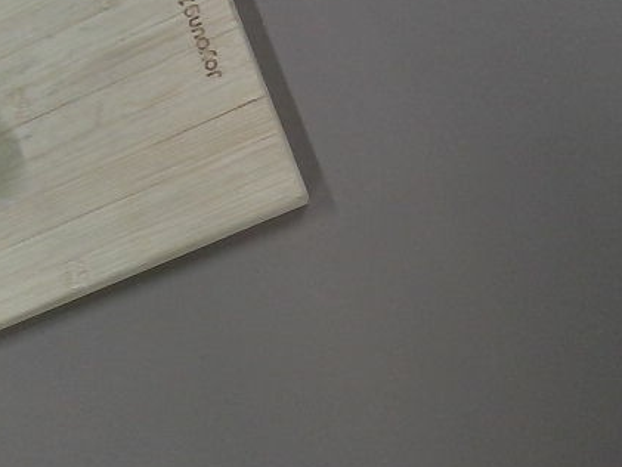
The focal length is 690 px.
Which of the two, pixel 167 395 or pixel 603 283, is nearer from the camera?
pixel 603 283

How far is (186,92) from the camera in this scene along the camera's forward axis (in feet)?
1.323

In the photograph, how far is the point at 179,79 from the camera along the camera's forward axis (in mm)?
405

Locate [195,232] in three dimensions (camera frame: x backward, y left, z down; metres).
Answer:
(-0.393, 0.066, 0.000)

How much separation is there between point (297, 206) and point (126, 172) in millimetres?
104

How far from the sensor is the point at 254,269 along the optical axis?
1.316ft

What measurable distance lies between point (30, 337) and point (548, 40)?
0.351 metres

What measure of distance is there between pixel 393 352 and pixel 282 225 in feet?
0.317

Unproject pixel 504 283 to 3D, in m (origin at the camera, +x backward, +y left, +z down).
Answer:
(-0.380, -0.106, 0.027)

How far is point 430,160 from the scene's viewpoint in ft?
1.290

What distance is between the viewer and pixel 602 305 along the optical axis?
0.372 m

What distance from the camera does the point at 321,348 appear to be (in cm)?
39.1

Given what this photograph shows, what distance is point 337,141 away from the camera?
1.319ft

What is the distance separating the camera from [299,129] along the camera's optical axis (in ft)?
1.333

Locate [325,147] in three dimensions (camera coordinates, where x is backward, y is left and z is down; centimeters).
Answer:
(-40.3, -0.9, -5.0)

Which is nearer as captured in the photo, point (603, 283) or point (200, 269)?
point (603, 283)

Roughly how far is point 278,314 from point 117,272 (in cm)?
9.7

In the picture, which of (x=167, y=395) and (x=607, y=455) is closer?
(x=607, y=455)

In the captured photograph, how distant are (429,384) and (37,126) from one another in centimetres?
27.7

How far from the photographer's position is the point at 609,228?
1.232 ft

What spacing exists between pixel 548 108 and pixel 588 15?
0.183ft
